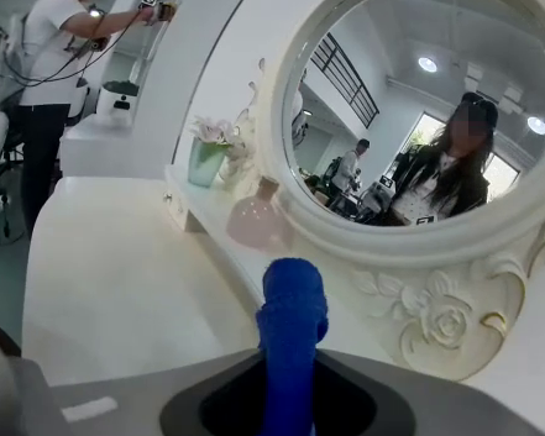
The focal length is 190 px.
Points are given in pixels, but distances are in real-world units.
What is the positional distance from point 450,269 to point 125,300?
0.43 m

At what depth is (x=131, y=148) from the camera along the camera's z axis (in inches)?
33.84

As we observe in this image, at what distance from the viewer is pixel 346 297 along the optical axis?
24.2 cm

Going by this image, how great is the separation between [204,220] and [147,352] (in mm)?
216

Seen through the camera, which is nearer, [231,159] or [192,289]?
[192,289]

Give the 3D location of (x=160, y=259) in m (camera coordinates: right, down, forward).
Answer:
(-0.207, 0.069, 0.312)

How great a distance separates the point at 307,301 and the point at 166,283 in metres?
0.27

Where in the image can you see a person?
[57, 40]

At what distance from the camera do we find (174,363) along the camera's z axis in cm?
17.4

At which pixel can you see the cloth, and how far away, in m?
[292, 348], 0.074 m

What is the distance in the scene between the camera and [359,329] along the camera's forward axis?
0.21 metres

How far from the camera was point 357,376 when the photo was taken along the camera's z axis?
54mm

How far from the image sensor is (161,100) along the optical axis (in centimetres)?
83.0

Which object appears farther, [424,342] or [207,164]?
[207,164]

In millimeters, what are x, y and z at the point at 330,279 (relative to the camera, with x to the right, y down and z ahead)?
(89, 93, 264)

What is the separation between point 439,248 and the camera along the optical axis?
159 mm

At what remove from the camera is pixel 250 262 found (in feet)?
0.87

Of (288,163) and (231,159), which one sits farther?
(231,159)

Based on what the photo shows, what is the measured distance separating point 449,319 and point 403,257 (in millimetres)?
94
